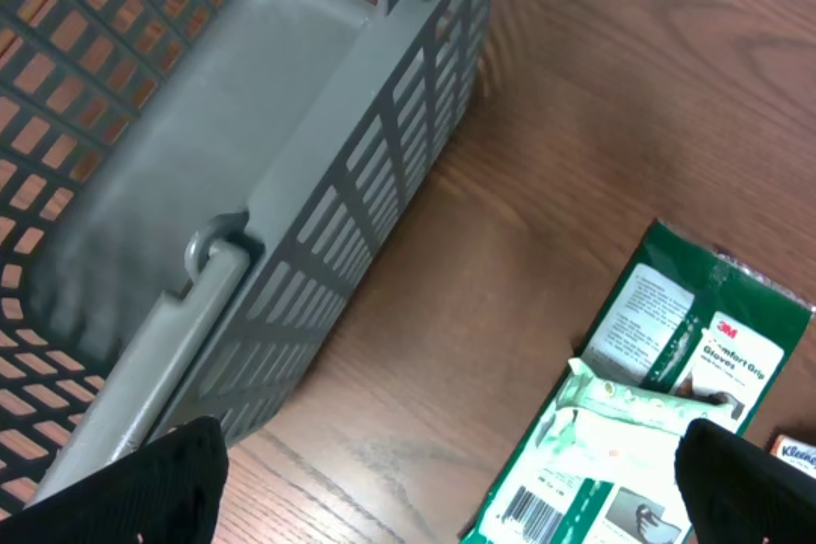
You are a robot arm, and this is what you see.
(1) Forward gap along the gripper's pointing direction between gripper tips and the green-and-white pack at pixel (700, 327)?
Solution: Approximately 25.2 cm
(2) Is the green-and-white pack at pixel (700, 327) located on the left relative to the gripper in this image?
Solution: No
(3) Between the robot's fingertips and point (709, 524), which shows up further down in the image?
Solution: Point (709, 524)
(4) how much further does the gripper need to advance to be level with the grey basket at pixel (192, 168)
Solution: Approximately 33.2 cm
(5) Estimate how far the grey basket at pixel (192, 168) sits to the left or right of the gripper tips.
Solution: Left: 21.2 cm
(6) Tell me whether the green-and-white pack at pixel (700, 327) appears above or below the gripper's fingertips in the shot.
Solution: Above
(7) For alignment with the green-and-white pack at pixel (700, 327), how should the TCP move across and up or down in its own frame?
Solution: Right: 19.7 cm / down: 13.3 cm
